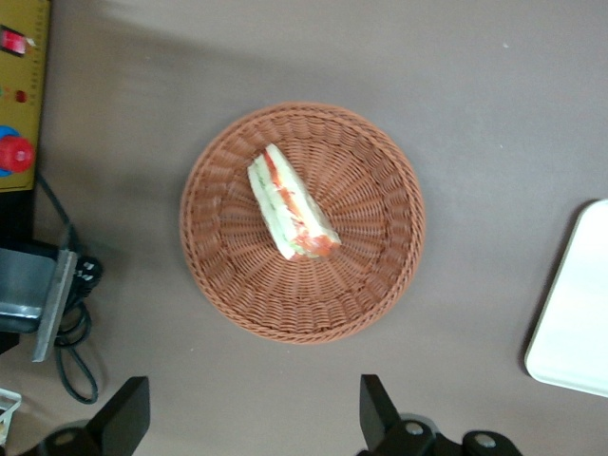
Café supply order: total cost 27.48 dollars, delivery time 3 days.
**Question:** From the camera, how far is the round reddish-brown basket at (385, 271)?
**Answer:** 47.5 cm, roughly.

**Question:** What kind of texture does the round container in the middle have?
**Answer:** A woven, wicker-like texture

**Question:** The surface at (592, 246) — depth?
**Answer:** 48.5 cm or so.

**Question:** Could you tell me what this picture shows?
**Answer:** A view from above shows a sandwich in a round basket on a grey surface, with a white object to the right, a yellow panel and a black cable to the left, and black gripper parts along the bottom edge.

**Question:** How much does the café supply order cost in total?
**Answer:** The order costs 27.48 dollars in total.

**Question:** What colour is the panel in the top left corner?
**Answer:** The panel is yellow.

